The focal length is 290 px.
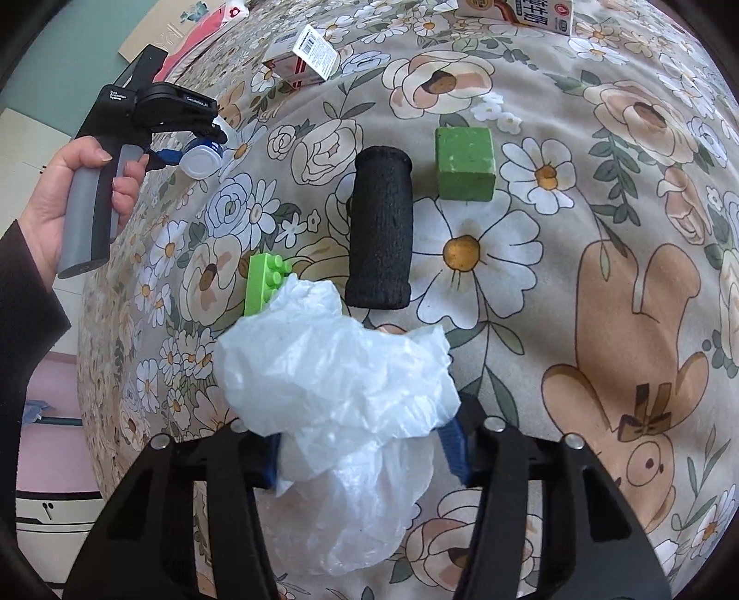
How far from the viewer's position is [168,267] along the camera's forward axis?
259 mm

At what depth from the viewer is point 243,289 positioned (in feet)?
0.646

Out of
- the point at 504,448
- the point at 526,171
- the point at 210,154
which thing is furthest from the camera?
the point at 210,154

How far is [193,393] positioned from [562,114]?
347 mm

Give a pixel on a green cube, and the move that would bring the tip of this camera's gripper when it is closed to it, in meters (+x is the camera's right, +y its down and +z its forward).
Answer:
[463,163], offset (0.045, -0.102, -0.012)

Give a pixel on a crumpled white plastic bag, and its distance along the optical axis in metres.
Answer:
(342,406), 0.076 metres

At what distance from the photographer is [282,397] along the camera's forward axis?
0.245ft

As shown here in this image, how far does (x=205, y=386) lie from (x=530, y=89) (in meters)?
0.331

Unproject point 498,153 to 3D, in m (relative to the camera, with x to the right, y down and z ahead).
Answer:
(0.077, -0.087, 0.136)

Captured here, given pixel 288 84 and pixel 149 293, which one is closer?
pixel 288 84

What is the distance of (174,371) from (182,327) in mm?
44

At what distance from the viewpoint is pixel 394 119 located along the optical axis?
166 millimetres

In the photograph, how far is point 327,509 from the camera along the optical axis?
7.4cm

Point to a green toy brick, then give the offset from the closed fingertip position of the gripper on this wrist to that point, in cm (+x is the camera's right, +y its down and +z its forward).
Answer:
(265,283), offset (-6.2, -4.8, 3.6)

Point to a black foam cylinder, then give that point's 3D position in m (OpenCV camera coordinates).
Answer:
[378,226], at (0.006, -0.036, 0.130)

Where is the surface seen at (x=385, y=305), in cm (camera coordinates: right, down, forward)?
(0.9, 0.1, 13.4)

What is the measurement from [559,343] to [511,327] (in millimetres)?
25

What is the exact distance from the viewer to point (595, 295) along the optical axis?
10.1 centimetres

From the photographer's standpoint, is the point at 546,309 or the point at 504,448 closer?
the point at 504,448

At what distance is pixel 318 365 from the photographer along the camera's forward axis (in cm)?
7.9

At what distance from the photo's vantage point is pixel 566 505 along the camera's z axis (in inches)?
1.74

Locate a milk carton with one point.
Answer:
(522, 12)
